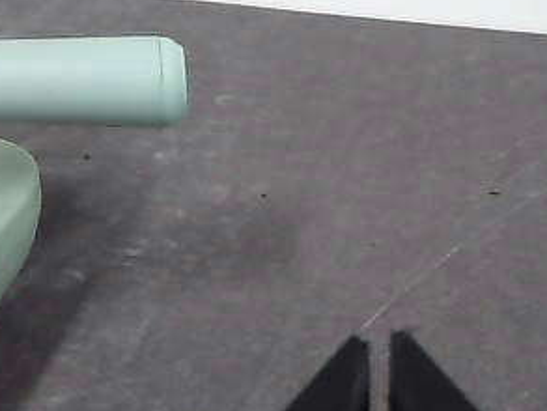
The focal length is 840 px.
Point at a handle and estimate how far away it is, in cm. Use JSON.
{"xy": [71, 79], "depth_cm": 28.1}
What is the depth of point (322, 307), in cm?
36.8
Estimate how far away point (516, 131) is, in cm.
54.9
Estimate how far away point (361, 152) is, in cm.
50.6
